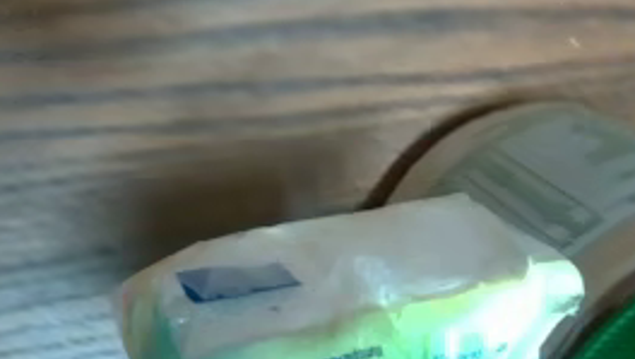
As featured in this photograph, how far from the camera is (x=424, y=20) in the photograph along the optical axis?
0.14 m

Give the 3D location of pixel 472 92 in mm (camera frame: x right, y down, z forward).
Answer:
(29, -16, 150)

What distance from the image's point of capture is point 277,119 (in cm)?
14.1

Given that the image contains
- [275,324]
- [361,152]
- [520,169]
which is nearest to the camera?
[275,324]

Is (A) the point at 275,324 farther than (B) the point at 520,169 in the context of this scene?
No

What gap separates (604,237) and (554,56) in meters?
0.06

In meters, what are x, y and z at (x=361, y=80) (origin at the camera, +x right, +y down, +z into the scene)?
(0.008, -0.017, 0.143)

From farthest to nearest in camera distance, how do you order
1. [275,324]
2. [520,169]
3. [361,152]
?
[361,152] > [520,169] > [275,324]

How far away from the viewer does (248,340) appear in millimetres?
74

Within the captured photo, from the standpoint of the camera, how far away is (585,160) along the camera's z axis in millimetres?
124

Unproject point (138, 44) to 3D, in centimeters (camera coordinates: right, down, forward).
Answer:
(-2.9, -2.2, 12.9)

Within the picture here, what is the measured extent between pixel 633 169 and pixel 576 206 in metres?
0.01

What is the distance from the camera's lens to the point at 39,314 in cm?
13.9

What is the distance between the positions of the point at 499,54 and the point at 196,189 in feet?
0.20

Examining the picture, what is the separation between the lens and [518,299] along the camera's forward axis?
0.08m

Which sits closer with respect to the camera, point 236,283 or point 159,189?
point 236,283

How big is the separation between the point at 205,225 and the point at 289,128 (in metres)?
0.02

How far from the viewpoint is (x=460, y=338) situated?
0.08m

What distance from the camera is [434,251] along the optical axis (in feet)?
0.29

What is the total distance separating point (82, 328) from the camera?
0.469 feet

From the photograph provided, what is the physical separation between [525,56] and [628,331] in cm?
6.9
